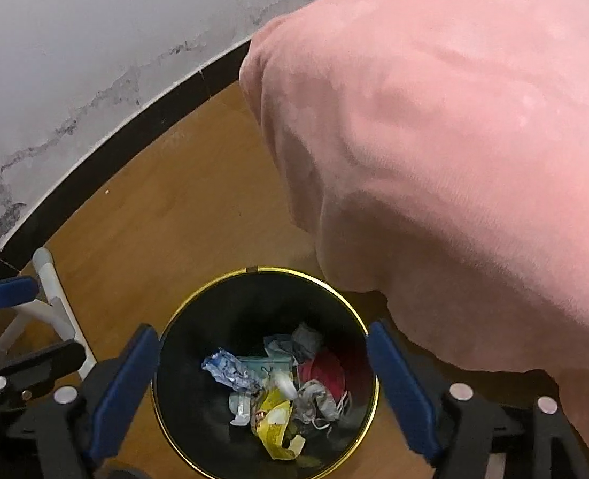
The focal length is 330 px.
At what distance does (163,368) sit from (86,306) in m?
0.45

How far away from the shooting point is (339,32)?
0.27m

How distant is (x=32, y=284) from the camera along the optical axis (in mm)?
154

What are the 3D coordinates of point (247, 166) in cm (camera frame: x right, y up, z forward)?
(-10.7, 16.9, 74.8)

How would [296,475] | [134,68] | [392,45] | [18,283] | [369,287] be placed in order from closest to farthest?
[18,283]
[392,45]
[296,475]
[369,287]
[134,68]

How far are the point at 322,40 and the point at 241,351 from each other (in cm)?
45.3

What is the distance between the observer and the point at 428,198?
8.06 inches

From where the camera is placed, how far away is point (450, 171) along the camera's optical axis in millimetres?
198

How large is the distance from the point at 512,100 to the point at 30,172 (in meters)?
0.93

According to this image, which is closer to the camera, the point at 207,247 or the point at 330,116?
the point at 330,116

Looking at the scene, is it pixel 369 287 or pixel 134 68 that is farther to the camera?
pixel 134 68

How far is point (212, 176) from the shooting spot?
74.7 cm

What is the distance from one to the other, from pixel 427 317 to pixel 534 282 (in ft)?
0.41

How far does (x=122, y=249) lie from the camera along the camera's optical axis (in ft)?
2.25

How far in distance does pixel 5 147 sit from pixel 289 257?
713 mm

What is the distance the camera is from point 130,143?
0.79 meters

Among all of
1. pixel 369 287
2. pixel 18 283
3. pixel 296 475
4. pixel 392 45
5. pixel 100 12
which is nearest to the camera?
pixel 18 283

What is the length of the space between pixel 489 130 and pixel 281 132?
0.20 meters

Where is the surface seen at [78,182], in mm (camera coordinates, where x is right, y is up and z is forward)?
(-574, 156, 735)

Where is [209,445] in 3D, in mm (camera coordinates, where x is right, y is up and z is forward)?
(-101, -259, 345)

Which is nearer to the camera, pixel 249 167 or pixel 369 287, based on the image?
pixel 369 287

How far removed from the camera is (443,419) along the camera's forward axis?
7.1cm

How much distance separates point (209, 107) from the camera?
0.87 meters
